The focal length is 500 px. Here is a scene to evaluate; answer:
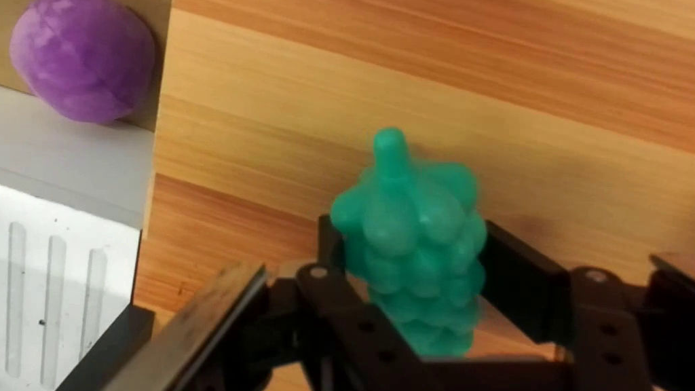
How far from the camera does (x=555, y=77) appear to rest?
0.158 metres

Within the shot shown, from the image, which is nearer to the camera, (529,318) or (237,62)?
(529,318)

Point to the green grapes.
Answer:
[419,242]

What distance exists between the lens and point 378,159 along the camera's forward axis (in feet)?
0.476

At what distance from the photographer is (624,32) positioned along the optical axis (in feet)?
0.498

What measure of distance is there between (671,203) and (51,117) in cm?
29.5

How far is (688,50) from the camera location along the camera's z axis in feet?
0.497

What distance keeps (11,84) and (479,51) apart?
0.275 metres

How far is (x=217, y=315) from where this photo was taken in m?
0.105

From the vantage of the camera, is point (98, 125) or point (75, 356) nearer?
point (75, 356)

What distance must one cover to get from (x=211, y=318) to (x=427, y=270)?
0.205ft

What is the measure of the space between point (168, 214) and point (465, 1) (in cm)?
13.0

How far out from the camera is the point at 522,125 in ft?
0.539

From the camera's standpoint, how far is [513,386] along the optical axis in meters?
0.091

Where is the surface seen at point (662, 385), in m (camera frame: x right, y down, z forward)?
(0.074, 0.045, 0.121)

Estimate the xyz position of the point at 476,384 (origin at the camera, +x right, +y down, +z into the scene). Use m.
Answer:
(0.023, 0.034, 0.091)

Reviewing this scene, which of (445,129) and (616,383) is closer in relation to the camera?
(616,383)

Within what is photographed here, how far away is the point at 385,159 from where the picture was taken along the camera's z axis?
14.4 cm
